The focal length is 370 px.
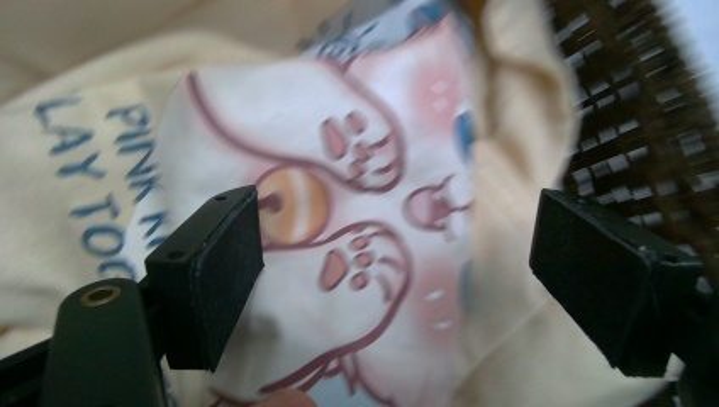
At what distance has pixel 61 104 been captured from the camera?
0.345 ft

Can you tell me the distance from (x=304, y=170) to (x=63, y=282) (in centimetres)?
7.2

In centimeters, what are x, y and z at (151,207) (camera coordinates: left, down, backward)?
(6.0, 0.1, -10.5)

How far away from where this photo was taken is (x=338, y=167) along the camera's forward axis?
0.334 feet

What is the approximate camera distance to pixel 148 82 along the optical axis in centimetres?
11.2

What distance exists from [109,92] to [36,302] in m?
0.062

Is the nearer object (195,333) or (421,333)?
(195,333)

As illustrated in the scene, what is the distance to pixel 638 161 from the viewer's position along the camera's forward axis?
141 mm

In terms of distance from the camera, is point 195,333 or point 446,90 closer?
point 195,333

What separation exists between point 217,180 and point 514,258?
0.090 m

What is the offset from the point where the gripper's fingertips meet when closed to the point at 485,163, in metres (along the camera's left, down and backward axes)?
(-0.036, -0.022, -0.019)

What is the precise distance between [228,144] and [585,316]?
0.096 meters

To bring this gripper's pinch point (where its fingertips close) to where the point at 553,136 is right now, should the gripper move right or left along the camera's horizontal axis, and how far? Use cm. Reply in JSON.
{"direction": "right", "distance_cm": 6.4}

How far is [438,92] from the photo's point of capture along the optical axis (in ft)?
0.378

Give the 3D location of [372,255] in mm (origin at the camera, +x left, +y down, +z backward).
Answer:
(-3, 14, -98)

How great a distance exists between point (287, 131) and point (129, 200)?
0.166 feet

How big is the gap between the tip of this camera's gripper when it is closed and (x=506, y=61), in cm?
8.8

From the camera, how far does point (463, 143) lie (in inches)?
4.50

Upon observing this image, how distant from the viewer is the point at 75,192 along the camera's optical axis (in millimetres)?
103

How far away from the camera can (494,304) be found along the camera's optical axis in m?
0.110

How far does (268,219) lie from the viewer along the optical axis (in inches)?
3.82

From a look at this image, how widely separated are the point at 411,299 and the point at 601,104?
0.118 metres

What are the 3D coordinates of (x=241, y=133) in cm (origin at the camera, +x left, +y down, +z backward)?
(3.2, -1.9, -10.1)

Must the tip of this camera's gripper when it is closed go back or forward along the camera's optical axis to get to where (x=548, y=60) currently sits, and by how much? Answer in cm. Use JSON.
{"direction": "forward", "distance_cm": 3.0}
